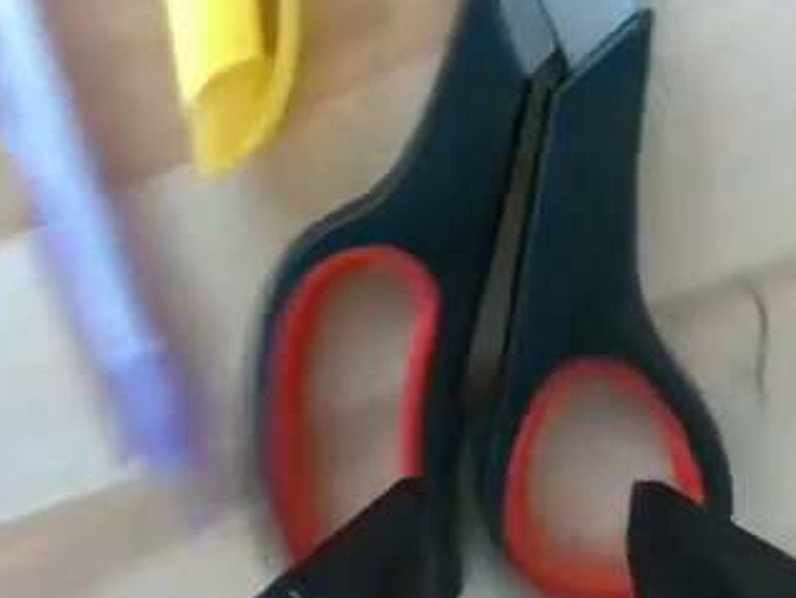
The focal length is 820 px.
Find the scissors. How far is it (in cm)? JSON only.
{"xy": [536, 104], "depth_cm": 11.1}
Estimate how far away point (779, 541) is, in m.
0.141
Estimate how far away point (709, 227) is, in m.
0.121
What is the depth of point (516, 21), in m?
0.109
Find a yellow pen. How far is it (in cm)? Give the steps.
Position in the image: (234, 46)
Endpoints: (171, 43), (299, 35)
Apparent size = √((299 − 171)² + (43 − 35)²) = 128 px
True size ≈ 1.8 cm
Distance from the camera = focal length × true size / apparent size = 820 × 1.8 / 128 = 11.5 cm
